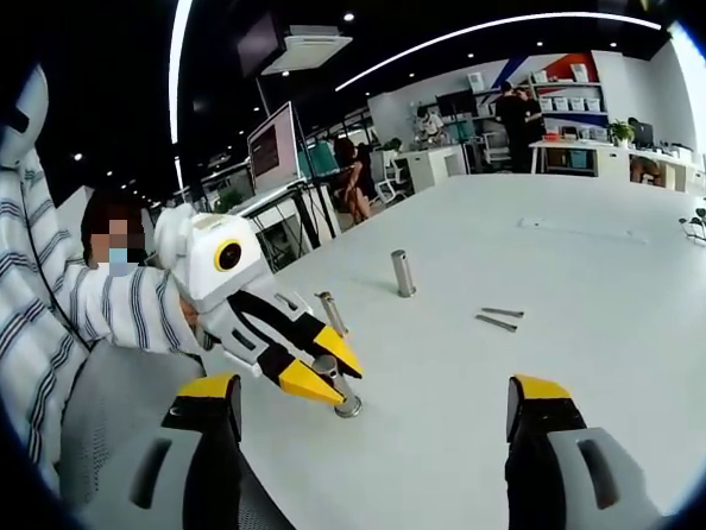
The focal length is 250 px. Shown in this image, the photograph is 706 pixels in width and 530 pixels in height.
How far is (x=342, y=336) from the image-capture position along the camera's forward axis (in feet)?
1.006

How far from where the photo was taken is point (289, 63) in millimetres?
2526

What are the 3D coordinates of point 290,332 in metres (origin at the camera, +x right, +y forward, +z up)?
(-0.052, 0.202, -0.056)

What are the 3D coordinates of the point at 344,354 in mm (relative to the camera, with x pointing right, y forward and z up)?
(-7, 184, -68)

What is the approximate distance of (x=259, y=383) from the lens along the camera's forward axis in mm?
267

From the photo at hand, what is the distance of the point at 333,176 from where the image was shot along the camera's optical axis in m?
1.841

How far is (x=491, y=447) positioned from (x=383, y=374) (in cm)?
13.0

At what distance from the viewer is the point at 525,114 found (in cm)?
281.3

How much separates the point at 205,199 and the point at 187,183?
543mm

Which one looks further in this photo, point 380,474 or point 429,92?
point 429,92

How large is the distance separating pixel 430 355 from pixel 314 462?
15.3cm

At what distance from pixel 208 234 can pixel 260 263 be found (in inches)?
2.49

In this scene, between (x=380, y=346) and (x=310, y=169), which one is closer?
(x=380, y=346)

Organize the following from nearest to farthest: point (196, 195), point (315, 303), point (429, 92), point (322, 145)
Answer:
point (315, 303)
point (322, 145)
point (196, 195)
point (429, 92)

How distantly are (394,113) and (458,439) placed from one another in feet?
20.650

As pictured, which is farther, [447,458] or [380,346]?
[380,346]

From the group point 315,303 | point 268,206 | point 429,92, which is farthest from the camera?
point 429,92

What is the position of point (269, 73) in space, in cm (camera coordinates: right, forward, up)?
(-117.1, 257.8, 262.5)

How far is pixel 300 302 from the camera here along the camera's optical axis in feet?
0.696

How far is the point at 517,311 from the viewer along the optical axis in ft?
0.794

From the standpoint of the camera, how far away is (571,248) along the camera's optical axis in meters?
0.300

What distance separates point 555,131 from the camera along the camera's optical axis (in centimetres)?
310.4

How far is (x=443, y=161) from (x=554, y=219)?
3.456 m
